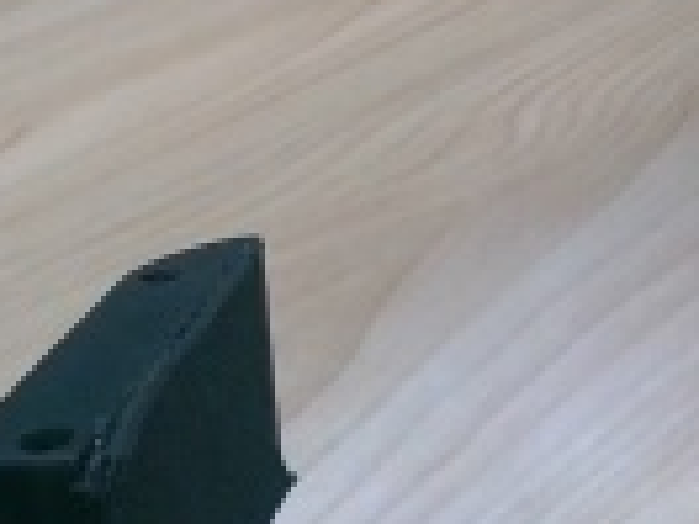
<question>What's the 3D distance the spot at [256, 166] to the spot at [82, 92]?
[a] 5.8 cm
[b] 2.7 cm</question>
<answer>a</answer>
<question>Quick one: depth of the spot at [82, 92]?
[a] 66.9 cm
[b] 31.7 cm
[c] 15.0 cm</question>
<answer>b</answer>
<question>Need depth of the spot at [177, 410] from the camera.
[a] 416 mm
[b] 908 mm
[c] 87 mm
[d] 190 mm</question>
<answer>c</answer>
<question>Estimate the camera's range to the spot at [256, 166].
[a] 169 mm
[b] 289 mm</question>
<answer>b</answer>
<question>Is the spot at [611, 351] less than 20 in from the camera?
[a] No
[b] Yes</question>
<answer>b</answer>
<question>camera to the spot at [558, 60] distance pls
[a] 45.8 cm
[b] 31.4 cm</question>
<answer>b</answer>
